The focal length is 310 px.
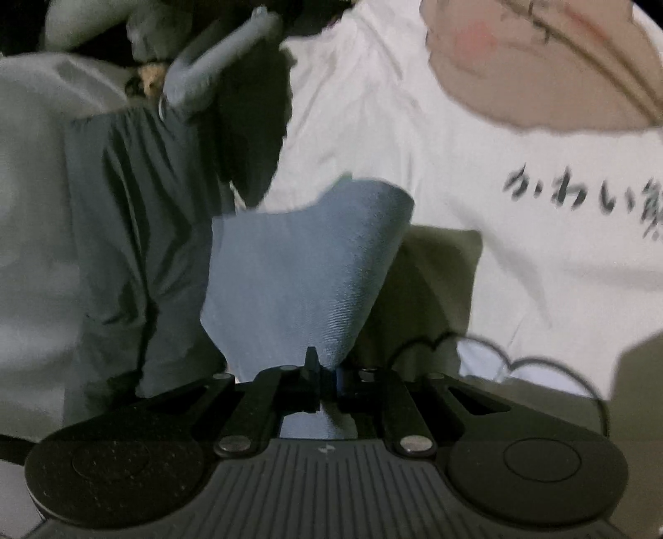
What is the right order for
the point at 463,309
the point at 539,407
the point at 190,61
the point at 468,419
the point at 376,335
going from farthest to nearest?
the point at 190,61 > the point at 376,335 > the point at 463,309 > the point at 539,407 > the point at 468,419

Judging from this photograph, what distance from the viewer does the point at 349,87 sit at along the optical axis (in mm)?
283

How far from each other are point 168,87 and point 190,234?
0.311 metres

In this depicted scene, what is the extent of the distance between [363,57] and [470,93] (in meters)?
0.165

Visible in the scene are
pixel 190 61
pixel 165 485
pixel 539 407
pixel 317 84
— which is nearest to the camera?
pixel 165 485

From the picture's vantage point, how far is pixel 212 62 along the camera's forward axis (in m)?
0.381

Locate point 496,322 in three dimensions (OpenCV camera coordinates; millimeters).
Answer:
(88, 21, 148)

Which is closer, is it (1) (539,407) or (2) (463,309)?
(1) (539,407)

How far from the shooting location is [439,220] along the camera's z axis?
0.186m

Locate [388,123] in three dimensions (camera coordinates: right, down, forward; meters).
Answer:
(0.047, -0.133, 0.232)

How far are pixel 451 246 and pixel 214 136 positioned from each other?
510 mm

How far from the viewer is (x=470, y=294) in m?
0.164

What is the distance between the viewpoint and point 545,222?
0.412 ft

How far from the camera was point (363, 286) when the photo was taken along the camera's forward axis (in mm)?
116

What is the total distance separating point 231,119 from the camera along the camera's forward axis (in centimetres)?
43.6

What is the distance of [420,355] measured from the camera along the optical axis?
19.1cm

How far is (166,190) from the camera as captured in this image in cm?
54.2

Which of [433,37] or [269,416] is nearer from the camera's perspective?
[269,416]

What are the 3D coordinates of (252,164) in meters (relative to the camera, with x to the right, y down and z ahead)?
(-0.126, -0.184, 0.448)

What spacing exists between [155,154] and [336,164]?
45.1 centimetres

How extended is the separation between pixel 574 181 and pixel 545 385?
10.0 centimetres

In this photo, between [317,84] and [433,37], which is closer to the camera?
[433,37]

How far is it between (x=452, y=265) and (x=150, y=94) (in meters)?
0.719
